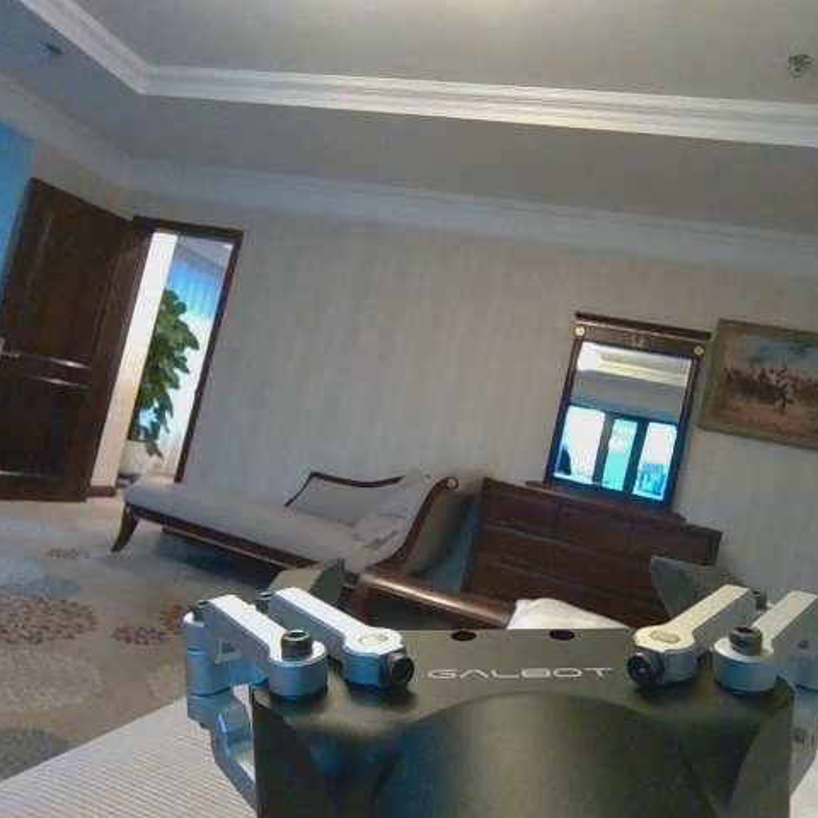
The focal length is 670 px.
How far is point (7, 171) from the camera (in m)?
3.952
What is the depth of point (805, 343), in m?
3.472
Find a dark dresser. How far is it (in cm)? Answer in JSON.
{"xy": [580, 549], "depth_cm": 318.8}
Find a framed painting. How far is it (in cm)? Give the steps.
Location: (791, 387)
Opposite edges: (780, 442), (798, 331)
Span in the image = √((798 − 780)² + (442 − 331)²) = 112 px
Physical span ≈ 58.9 cm
Distance = focal length × physical span ÷ span in the image = 670 × 58.9 ÷ 112 = 352.3 cm
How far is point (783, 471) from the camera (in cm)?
344.0
